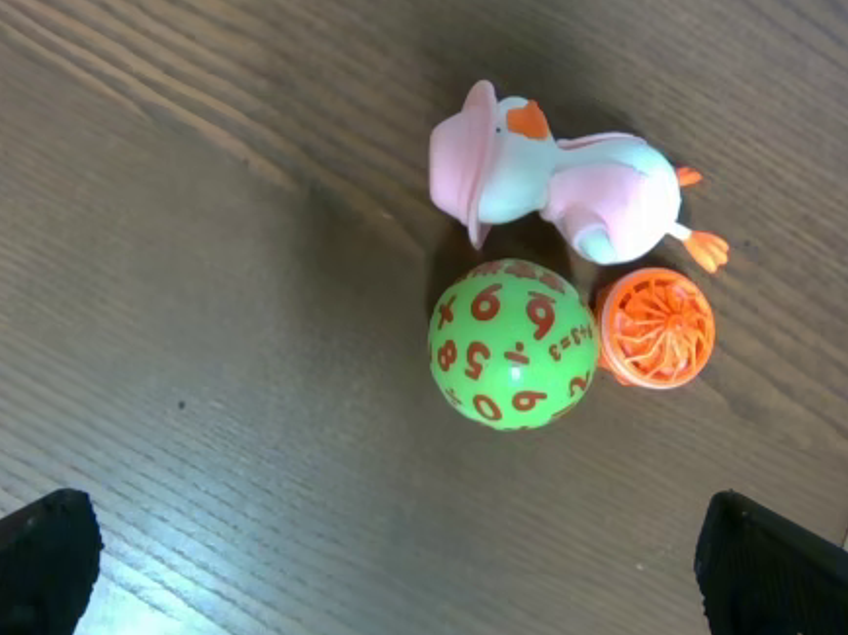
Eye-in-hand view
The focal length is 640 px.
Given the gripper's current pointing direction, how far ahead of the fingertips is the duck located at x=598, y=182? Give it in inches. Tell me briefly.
Estimated 6.9 inches.
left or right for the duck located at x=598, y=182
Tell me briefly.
Right, no doubt.
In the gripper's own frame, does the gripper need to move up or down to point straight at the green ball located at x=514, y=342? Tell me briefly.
It's down in the gripper's frame.
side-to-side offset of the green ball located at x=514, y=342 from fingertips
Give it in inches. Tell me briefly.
My estimate is 1.8 inches to the right.
